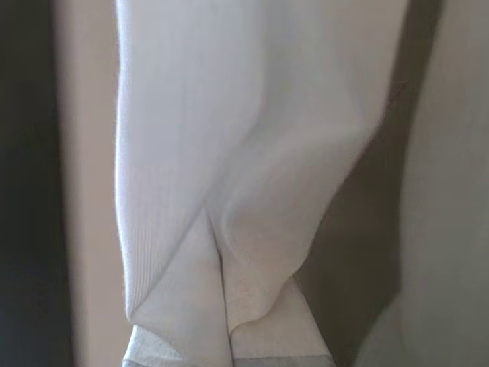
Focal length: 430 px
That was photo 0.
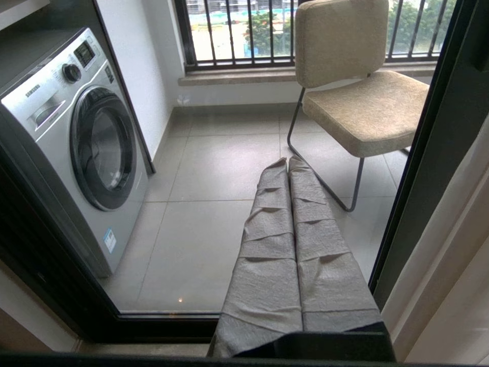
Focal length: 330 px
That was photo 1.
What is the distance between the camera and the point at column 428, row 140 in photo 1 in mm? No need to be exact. Estimated at 543mm.
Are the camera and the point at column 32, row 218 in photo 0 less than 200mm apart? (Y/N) N
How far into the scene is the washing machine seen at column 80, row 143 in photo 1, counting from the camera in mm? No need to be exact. 1122mm or so.
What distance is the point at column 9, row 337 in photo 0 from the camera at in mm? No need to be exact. Around 334mm.
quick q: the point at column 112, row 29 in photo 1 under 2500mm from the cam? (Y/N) Y
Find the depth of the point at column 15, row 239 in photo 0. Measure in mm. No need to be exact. I'd estimate 312mm.
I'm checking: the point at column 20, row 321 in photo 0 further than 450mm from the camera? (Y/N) N
